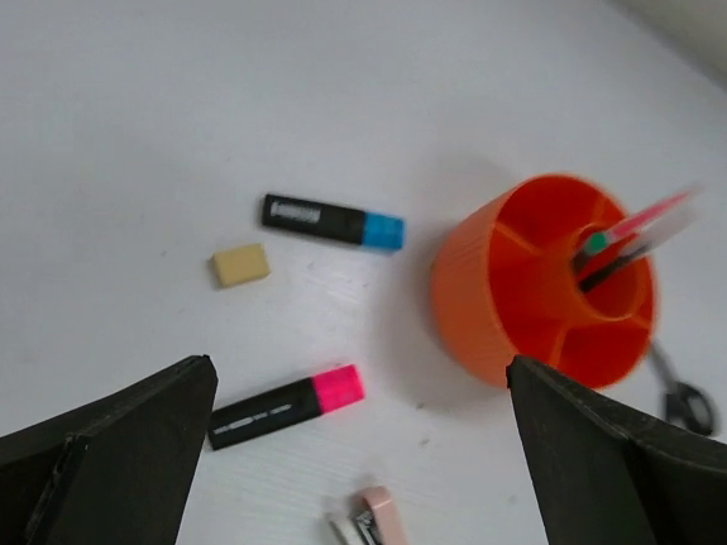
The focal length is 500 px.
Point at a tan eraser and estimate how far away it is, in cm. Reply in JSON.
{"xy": [243, 264], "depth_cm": 32.5}
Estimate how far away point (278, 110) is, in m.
0.364
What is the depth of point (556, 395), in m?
0.111
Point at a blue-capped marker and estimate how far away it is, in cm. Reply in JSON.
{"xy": [321, 220], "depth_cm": 34.8}
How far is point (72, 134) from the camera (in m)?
0.307
